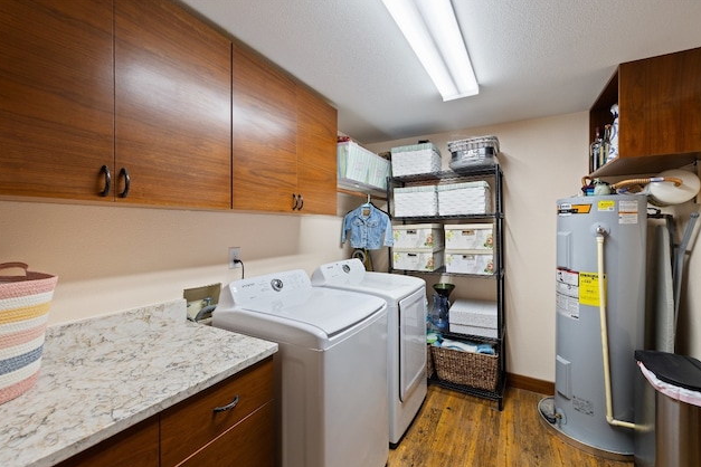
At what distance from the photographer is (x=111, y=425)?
0.69 meters

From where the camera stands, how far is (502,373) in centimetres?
254

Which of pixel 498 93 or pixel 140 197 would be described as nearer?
pixel 140 197

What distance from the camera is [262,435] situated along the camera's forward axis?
1.12 m

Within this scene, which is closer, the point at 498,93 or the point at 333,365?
the point at 333,365

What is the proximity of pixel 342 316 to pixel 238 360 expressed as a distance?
0.49 metres

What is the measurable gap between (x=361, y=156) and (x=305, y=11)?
1.21 m

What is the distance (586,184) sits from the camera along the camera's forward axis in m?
2.15

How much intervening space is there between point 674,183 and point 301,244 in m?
2.32

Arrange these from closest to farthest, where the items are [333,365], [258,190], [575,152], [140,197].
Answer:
[140,197] < [333,365] < [258,190] < [575,152]

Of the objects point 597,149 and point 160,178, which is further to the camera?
point 597,149

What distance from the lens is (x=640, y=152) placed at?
1633mm

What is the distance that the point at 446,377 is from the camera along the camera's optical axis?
248cm

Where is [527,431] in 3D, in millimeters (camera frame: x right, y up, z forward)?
(1199, -1348, 2036)

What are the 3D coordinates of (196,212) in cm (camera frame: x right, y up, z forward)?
(-80, 11, 155)

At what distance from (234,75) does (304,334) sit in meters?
1.18

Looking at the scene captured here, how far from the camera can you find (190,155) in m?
1.18

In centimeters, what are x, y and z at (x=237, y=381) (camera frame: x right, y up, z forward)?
(-39, -51, 103)

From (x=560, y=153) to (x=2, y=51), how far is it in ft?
10.1

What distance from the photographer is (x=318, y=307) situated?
1509mm

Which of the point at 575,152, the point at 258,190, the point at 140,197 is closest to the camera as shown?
the point at 140,197

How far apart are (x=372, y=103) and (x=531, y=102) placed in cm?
115

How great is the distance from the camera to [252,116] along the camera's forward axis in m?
1.44
